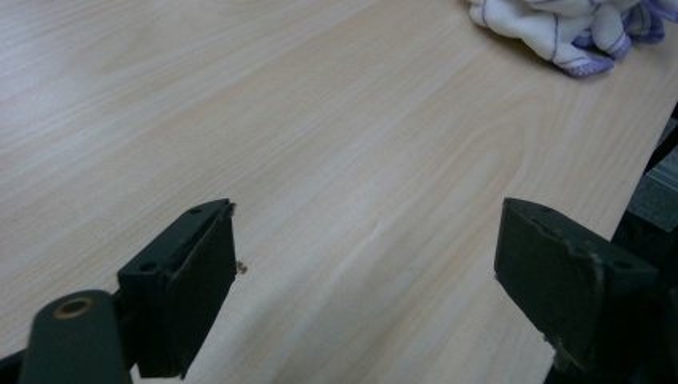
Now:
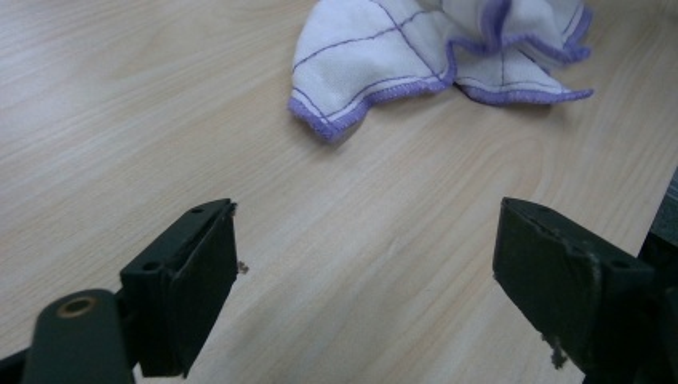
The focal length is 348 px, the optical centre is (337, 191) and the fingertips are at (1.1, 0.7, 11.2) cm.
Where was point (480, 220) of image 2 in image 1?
[462, 202]
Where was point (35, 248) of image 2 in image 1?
[30, 236]
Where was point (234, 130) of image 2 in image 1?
[222, 120]
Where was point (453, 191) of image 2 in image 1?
[436, 175]
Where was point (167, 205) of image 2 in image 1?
[157, 193]
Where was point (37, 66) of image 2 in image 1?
[28, 62]
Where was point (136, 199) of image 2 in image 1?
[128, 188]
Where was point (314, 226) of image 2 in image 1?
[300, 210]
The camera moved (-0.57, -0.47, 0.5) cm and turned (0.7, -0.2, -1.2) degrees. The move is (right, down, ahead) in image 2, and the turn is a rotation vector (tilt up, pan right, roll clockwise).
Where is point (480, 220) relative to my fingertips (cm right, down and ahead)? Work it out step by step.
In image 1: (462, 202)
Lens distortion: small
Corrected for the turn = (462, 202) rotated by (-0.7, 0.2, 1.2) degrees = (463, 209)
Disparity in x = 463 - 480 = -17 px
Pixels from centre = 463 - 337 = 126 px
Depth = (focal length × move right - pixels from centre × move ahead) / disparity = (348 × (-0.57) - 126 × 0.5) / (-17) = (-198.36 - 63) / (-17) = -261.36 / (-17) = 15.4 cm
Right of the camera = (x - centre x) × depth / focal length = (480 - 337) × 15.4 / 348 = 6.3 cm
Down from the camera = (y - centre y) × depth / focal length = (220 - 191) × 15.4 / 348 = 1.3 cm
Offset = (right, down, depth) - fingertips = (6.3, 1.3, 15.4) - (1.1, 0.7, 11.2) = (5.2, 0.6, 4.2) cm
Would closing now pinch that exact spot? no
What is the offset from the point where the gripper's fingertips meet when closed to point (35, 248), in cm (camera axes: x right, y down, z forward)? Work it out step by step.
In image 1: (30, 236)
Lens distortion: small, but the shift is too small to rely on once the turn is undone
Depth ≈ 12.2 cm
Right of the camera ≈ -10.7 cm
Down from the camera ≈ 2.1 cm
Offset = (right, down, depth) - fingertips = (-10.7, 2.1, 12.2) - (1.1, 0.7, 11.2) = (-11.8, 1.4, 1.0) cm
Would closing now pinch that exact spot? no
